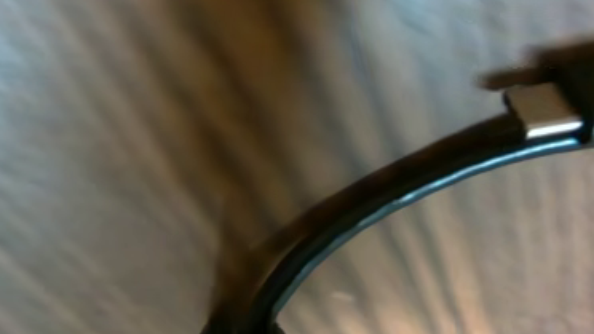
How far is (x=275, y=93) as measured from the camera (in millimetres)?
69

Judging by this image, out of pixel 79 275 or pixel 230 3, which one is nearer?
pixel 230 3

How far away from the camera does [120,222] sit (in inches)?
3.04

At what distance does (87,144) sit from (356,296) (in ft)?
0.178

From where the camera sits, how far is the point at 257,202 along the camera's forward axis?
7.9 cm

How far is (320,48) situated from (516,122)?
0.031 m

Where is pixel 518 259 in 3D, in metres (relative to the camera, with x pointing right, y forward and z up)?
(0.039, 0.096, -0.016)

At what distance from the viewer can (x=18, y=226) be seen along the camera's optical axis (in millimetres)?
75

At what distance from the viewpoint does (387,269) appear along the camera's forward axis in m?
0.092

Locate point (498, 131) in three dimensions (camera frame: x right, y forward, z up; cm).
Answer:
(2.9, 7.9, 0.5)

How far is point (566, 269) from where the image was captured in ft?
0.327

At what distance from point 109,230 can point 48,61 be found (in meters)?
0.028

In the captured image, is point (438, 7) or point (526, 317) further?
point (526, 317)

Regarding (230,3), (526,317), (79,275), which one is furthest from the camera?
(526,317)

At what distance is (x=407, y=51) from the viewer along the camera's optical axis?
69mm

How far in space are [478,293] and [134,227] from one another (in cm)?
6.4

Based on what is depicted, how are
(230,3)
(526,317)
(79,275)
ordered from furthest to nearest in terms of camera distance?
(526,317), (79,275), (230,3)

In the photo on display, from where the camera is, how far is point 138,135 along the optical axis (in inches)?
2.71

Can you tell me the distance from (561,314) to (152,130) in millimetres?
88

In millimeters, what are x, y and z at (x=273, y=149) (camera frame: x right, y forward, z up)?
(-3, 74, 2)

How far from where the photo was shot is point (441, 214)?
8.7 cm

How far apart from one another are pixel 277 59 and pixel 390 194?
28 millimetres
